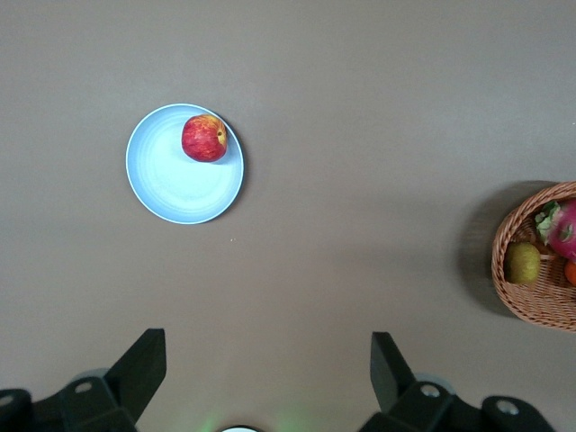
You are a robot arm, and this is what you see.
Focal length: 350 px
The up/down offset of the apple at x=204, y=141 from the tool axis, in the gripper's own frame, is 6 inches up.
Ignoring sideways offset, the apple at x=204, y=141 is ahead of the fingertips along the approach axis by 15 inches.
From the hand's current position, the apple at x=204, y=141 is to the left.
